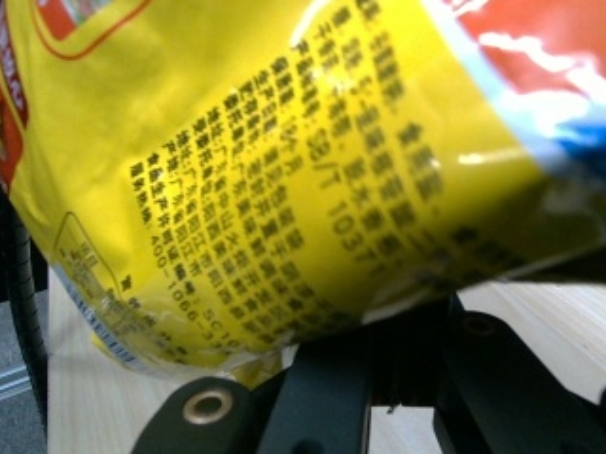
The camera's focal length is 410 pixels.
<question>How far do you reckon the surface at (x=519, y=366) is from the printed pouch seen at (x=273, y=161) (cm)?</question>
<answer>approx 5.0 centimeters</answer>
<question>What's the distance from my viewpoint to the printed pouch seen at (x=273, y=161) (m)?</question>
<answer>Somewhere near 0.066 meters.</answer>
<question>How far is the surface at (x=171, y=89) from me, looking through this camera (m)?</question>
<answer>Somewhere near 0.068 meters.</answer>
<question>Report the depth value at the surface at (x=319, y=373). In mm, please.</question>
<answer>Around 62 millimeters.</answer>
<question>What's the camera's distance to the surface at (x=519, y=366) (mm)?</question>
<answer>Roughly 60 millimeters from the viewpoint.</answer>
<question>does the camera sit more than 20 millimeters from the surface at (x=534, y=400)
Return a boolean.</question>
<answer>True</answer>
